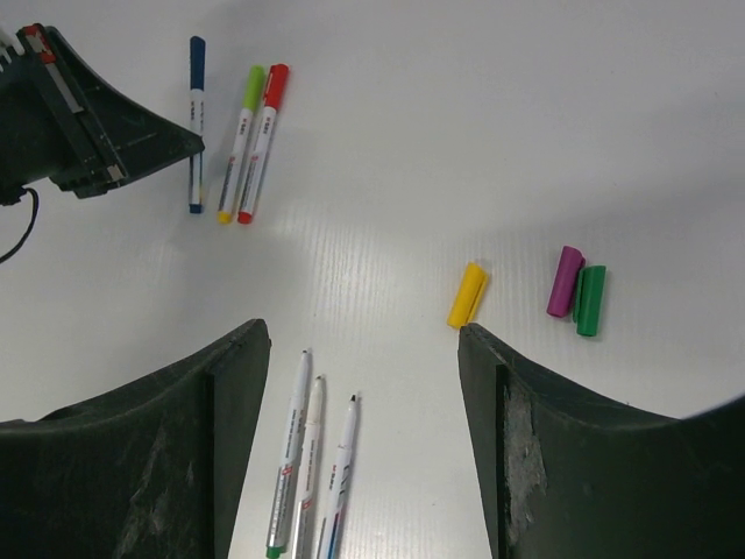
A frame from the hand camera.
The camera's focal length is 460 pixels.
Input: Which way should I slide the crop box to centre the green cap near (590, 301), right or left?
Output: right
Input: Trimming the picture from its left side, which would disappear sooner: the yellow cap near (468, 295) or the green cap near (590, 301)?
Output: the yellow cap
Input: If the purple cap near (566, 281) were pushed a little toward the right edge of the frame, would it get farther from the centre?
Output: yes
Input: A crop window starts centred on the image; to bring it closer to the purple cap near (566, 281), should it slide right or left?
Output: right
